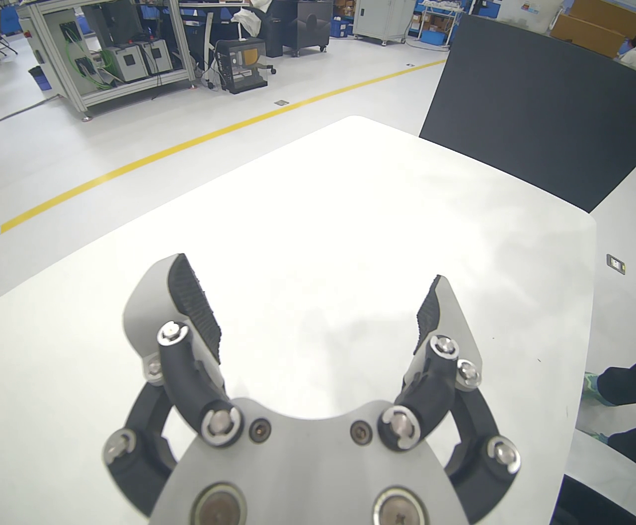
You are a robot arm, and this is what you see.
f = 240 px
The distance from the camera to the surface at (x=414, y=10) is 490 cm.
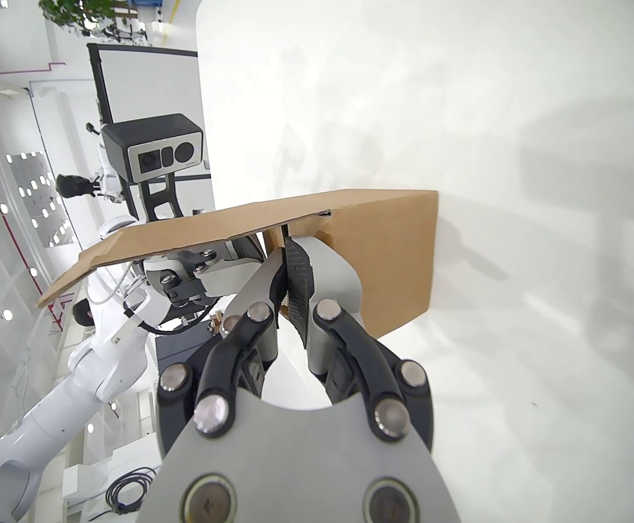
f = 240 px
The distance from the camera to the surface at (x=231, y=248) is 20 cm.
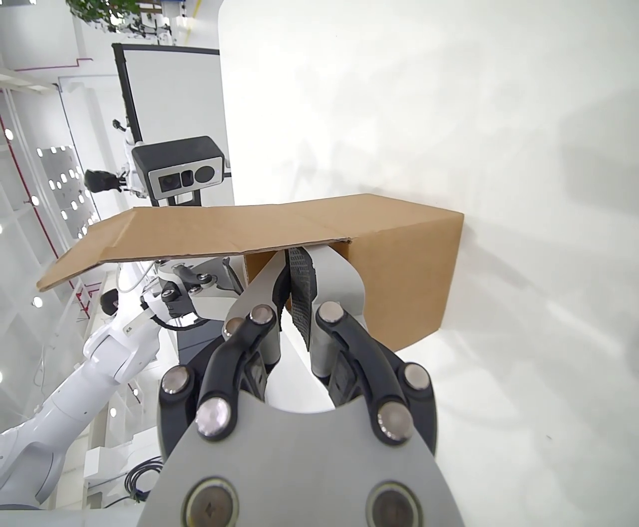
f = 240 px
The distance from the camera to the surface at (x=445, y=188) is 14 cm.
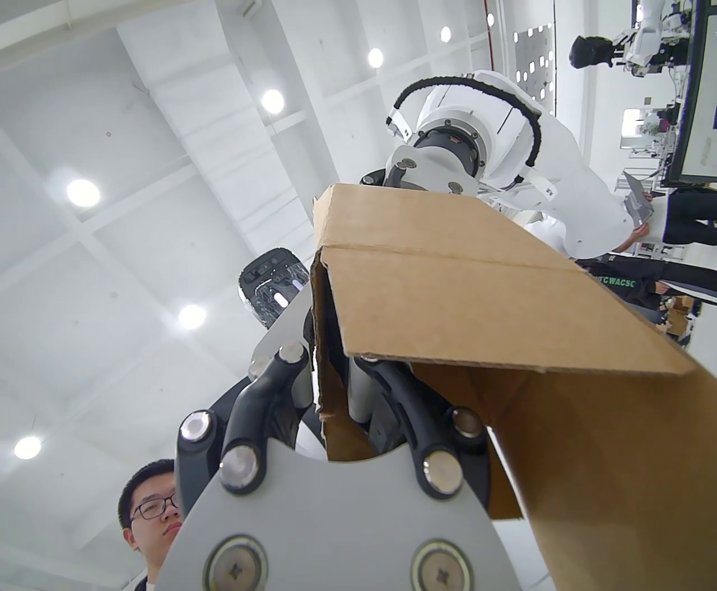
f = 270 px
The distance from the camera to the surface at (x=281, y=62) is 352 cm.
